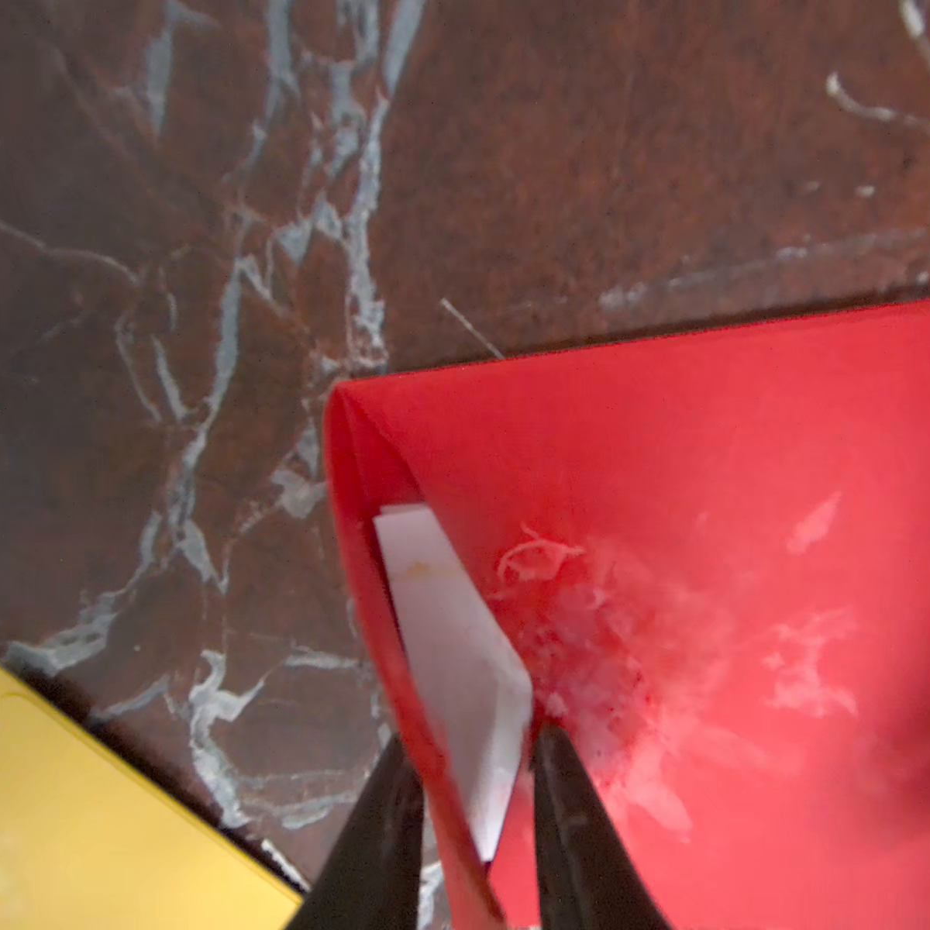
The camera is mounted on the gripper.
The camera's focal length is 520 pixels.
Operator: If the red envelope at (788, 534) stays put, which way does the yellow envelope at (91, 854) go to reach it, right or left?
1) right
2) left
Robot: 1) right
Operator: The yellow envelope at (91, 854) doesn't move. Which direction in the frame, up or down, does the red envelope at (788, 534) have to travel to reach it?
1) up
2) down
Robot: 2) down
